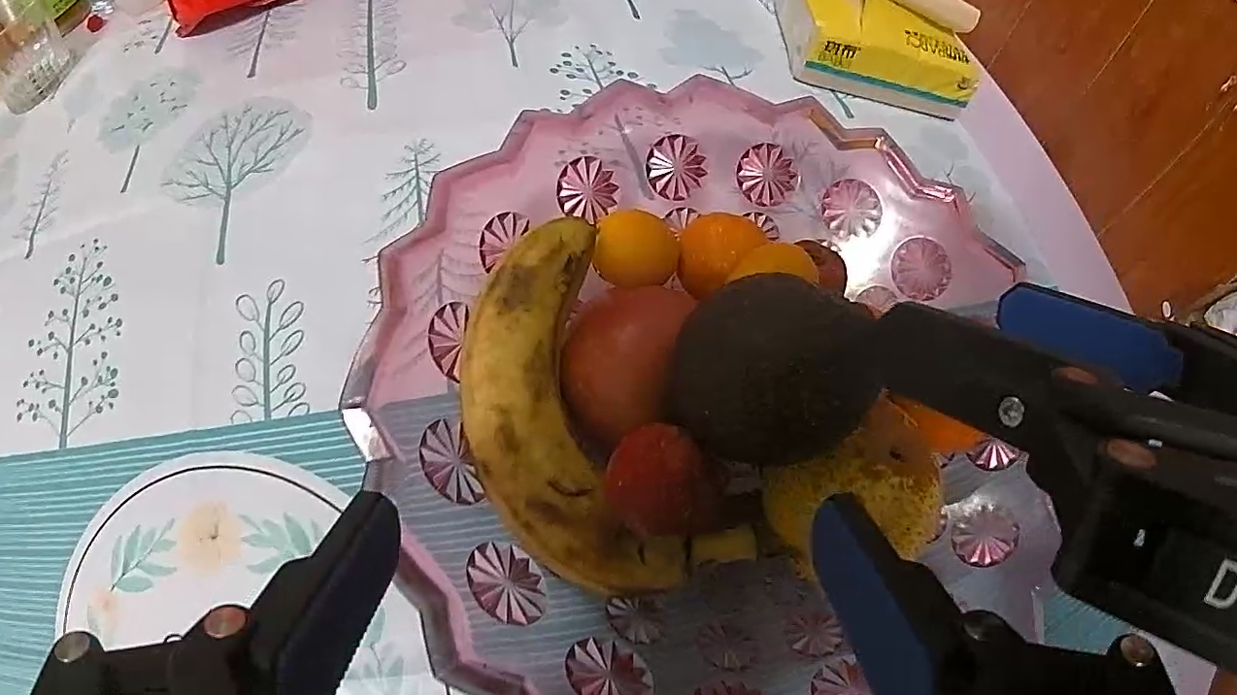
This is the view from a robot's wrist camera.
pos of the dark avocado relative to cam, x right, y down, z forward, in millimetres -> (45, 10, 151)
